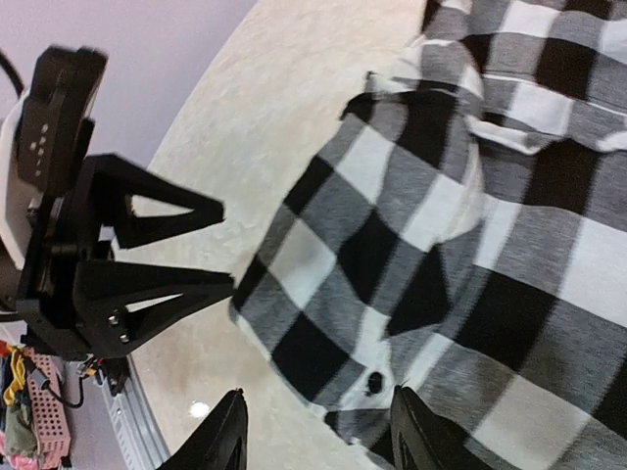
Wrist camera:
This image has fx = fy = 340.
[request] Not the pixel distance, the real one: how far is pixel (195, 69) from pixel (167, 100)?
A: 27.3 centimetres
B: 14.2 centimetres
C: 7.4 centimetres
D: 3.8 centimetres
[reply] C
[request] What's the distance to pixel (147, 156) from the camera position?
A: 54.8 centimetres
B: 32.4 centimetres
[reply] A
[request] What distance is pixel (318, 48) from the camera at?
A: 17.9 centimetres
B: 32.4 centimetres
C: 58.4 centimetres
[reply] B
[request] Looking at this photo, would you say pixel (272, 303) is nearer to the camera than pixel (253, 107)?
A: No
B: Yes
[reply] B
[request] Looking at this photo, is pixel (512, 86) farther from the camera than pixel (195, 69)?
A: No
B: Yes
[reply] A
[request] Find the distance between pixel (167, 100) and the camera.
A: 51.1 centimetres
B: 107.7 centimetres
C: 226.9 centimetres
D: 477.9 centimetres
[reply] A
